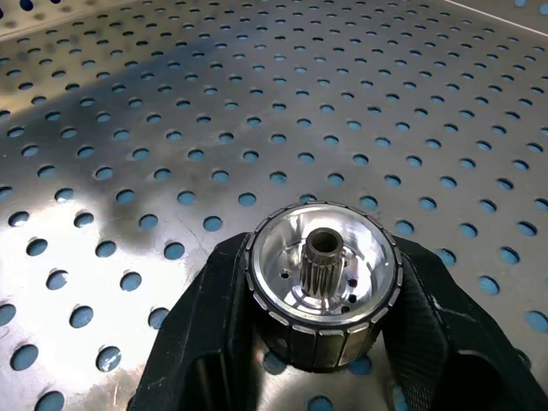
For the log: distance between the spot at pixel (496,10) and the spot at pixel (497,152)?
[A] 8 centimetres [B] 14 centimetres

[B]

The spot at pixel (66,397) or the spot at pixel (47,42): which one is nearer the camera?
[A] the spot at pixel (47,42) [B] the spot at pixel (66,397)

[B]

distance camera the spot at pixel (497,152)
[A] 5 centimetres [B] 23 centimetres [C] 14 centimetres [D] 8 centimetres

[C]

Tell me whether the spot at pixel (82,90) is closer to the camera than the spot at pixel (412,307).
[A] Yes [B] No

[B]

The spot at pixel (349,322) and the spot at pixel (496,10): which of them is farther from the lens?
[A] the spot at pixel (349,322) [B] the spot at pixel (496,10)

[B]

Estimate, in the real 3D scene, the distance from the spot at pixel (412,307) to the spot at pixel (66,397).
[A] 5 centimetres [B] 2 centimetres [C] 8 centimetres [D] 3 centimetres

[C]

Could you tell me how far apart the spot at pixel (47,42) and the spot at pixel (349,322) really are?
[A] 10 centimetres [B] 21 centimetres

[B]

